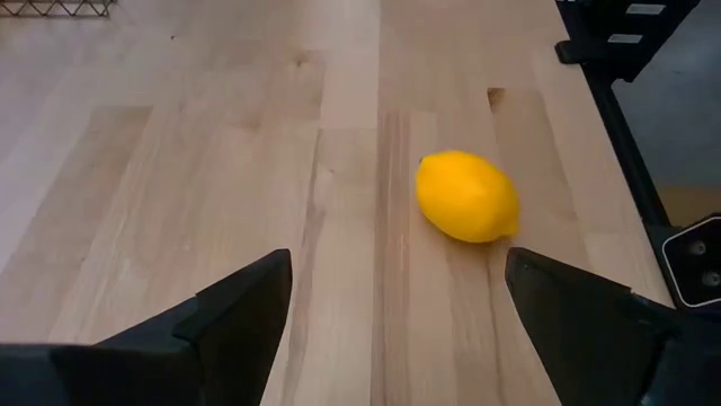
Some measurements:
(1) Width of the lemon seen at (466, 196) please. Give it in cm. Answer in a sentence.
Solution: Side to side, the width of the lemon seen at (466, 196) is about 5.9 cm.
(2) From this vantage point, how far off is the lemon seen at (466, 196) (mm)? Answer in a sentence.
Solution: The camera is separated from the lemon seen at (466, 196) by 208 mm.
